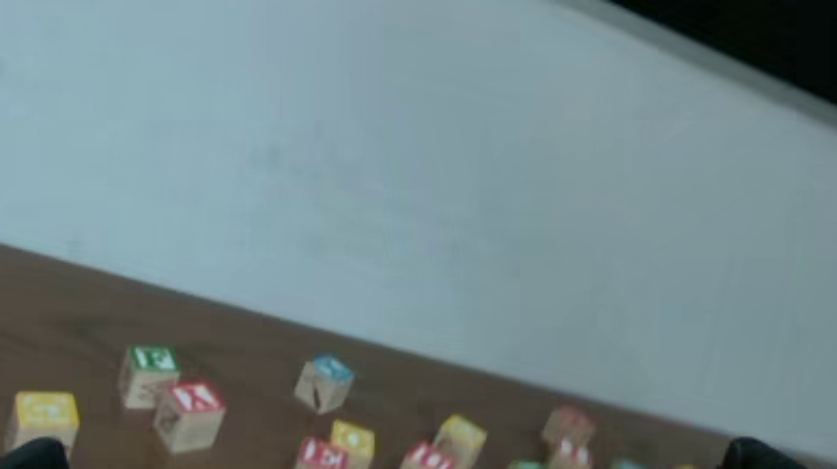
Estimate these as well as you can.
the block @ <190, 416> span across (metres) = 0.042
the block @ <190, 416> depth estimate (metres) = 0.427
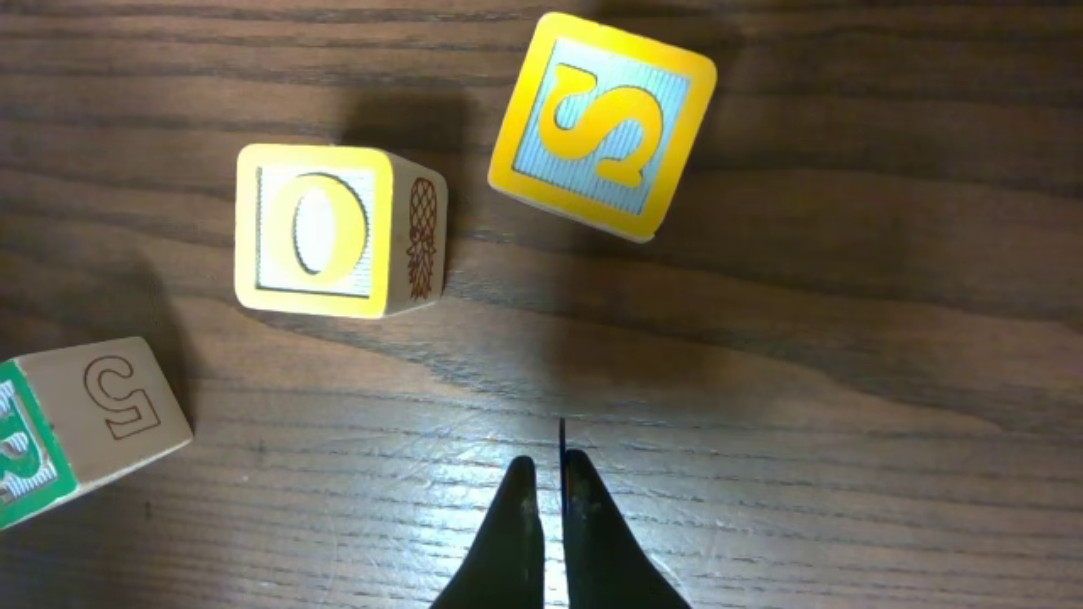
the cube @ <92, 416> depth estimate (metres) = 0.117
